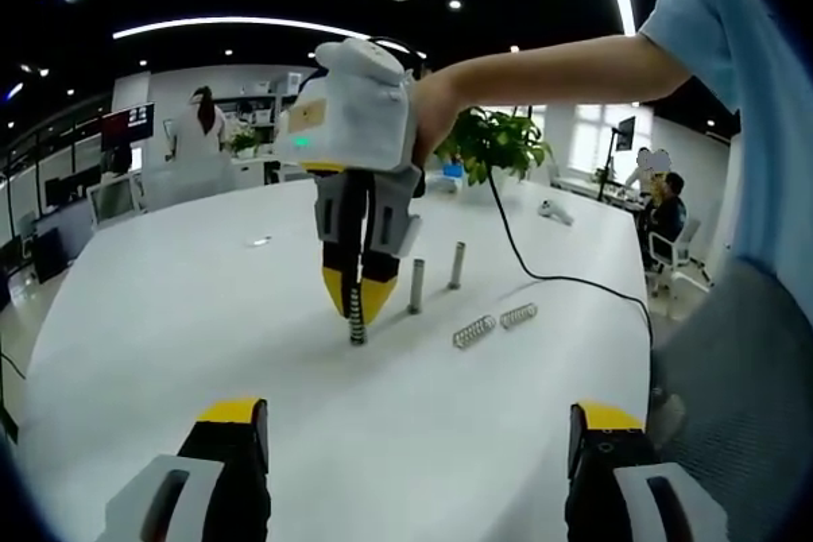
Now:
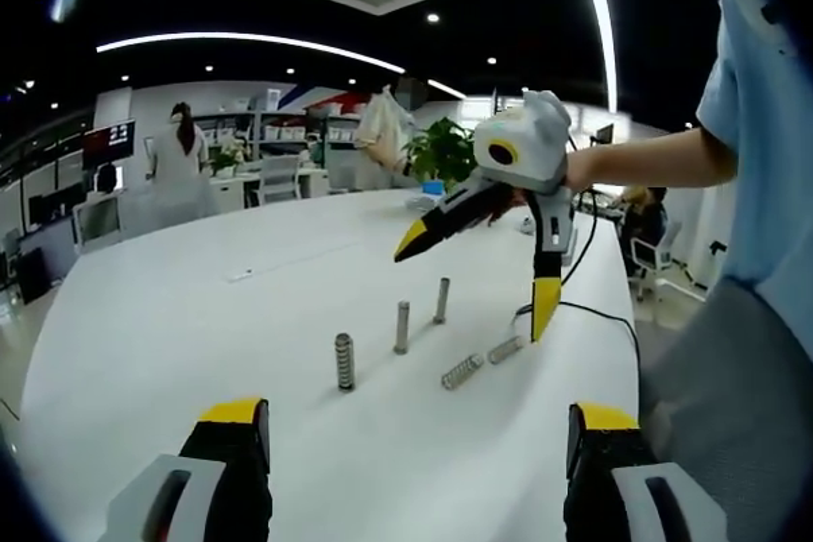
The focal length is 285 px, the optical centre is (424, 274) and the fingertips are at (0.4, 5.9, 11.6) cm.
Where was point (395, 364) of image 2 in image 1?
[409, 323]
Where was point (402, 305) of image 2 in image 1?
[417, 262]
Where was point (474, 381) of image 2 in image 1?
[486, 344]
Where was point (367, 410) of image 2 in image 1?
[378, 365]
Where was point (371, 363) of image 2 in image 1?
[385, 320]
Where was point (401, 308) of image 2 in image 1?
[416, 264]
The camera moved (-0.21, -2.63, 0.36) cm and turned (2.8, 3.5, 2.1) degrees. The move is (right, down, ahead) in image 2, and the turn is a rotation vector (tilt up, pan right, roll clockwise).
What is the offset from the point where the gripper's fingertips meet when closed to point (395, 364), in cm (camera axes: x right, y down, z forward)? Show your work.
Match in image 1: (409, 323)
Lens distortion: too large to triangulate
Depth ≈ 27.4 cm
Right of the camera ≈ -2.9 cm
Down from the camera ≈ 9.0 cm
From the fingertips = (right, down, depth) − fingertips = (-2.9, 9.0, 27.4) − (0.4, 5.9, 11.6) = (-3.3, 3.1, 15.8) cm
Would the fingertips close on that exact spot? no
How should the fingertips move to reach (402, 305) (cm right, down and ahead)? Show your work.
Match in image 1: (417, 262)
Lens distortion: small
Without the rotation = (417, 262) rotated by (-2.8, -3.5, -2.1) degrees = (399, 277)
Disparity in y = 277 − 305 = -28 px
Pixels from centre = 277 − 274 = 3 px
Depth = (focal length × move down − pixels from centre × move ahead) / disparity = (285 × (-2.63) − 3 × 0.36) / (-28) = (-749.55 − 1.08) / (-28) = -750.63 / (-28) = 26.8 cm
Right of the camera = (x − centre x) × depth / focal length = (402 − 424) × 26.8 / 285 = -2.1 cm
Down from the camera = (y − centre y) × depth / focal length = (305 − 274) × 26.8 / 285 = 2.9 cm
From the fingertips = (right, down, depth) − fingertips = (-2.1, 2.9, 26.8) − (0.4, 5.9, 11.6) = (-2.5, -3.0, 15.2) cm
Would the fingertips close on that exact spot? no
